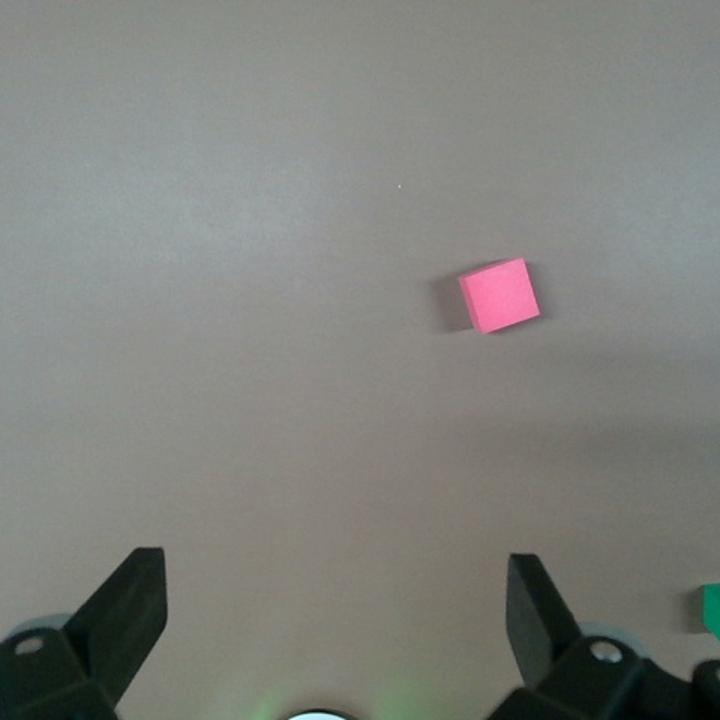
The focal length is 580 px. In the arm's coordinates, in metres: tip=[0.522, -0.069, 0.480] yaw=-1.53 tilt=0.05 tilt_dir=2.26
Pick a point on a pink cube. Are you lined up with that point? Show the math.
Pink cube: at (500, 299)
Where the gripper would land: (384, 369)
Error right in the picture ≈ 0.117 m
Error up in the picture ≈ 0.075 m
Picture right, in the arm's axes = (cos(yaw), sin(yaw)) = (cos(-1.53), sin(-1.53)) = (0.041, -0.999)
Picture up, in the arm's axes = (-sin(yaw), cos(yaw)) = (0.999, 0.041)
Move = error right × picture right + error up × picture up = 0.117 × (0.041, -0.999) + 0.075 × (0.999, 0.041) = (0.080, -0.114) m
New position = tip + move = (0.522, -0.069) + (0.080, -0.114) = (0.602, -0.183) m
Distance to move = √(0.080² + (-0.114)²) = 0.139 m
Lined up (within 0.02 m)? 0.139 ≥ 0.02, so no
